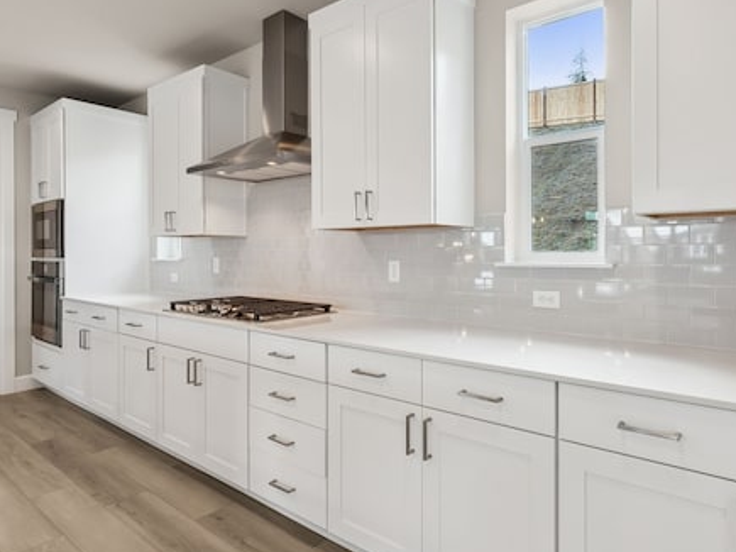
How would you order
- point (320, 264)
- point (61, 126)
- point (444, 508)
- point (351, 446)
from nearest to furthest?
point (444, 508), point (351, 446), point (320, 264), point (61, 126)

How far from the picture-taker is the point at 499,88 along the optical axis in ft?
7.19

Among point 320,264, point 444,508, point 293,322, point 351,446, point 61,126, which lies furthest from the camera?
point 61,126

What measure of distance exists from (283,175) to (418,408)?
6.71 ft

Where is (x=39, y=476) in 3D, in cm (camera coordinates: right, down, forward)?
(-178, 110, 302)

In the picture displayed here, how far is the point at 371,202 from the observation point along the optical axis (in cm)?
233

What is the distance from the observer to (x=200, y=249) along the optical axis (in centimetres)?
416

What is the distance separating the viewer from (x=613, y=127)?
1.83 meters

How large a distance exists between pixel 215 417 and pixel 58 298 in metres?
2.43

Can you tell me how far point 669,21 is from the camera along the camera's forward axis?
1.38 meters

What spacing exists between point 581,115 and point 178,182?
2.79 metres

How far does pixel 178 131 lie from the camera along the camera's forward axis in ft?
12.0

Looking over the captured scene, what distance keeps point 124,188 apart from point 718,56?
4.57 meters

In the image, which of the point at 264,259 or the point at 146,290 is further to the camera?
the point at 146,290

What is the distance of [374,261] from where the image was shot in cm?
276

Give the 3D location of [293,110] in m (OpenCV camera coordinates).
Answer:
(-0.43, -0.99, 2.98)

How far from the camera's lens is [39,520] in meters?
2.55

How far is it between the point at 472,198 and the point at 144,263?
11.7 feet

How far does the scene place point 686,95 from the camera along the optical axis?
4.46ft

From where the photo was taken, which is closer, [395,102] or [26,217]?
[395,102]

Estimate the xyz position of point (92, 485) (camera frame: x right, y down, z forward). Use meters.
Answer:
(-1.44, 1.11, 2.87)

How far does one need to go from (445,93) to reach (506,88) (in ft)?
0.98

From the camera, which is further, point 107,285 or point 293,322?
point 107,285
